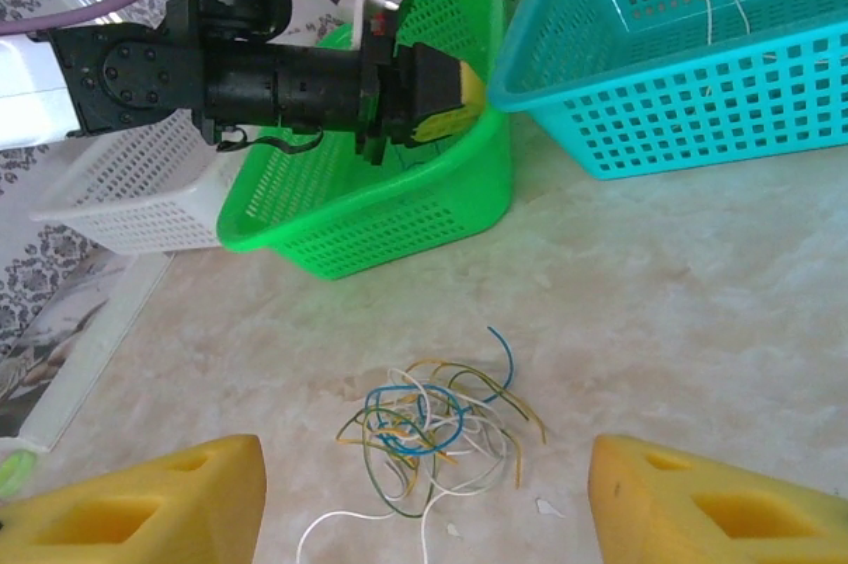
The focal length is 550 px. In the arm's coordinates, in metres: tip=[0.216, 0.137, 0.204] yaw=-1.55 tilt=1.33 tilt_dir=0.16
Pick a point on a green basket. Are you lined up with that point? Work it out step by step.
Green basket: pixel (337, 213)
Spot straight below the gripper: below the picture
Error right in the picture ≈ -0.128 m
Error up in the picture ≈ 0.265 m
Picture right, in the arm's axes = (cos(yaw), sin(yaw)) = (cos(-1.55), sin(-1.55)) = (0.021, -1.000)
Picture up, in the arm's axes = (-sin(yaw), cos(yaw)) = (1.000, 0.021)
Move = error right * picture right + error up * picture up = -0.128 * (0.021, -1.000) + 0.265 * (1.000, 0.021) = (0.262, 0.134) m
Target = tip + move = (0.216, 0.137) + (0.262, 0.134) = (0.478, 0.271) m
Length of the move = sqrt(0.262^2 + 0.134^2) = 0.294 m
Lined up (within 0.02 m)? 0.294 >= 0.02, so no
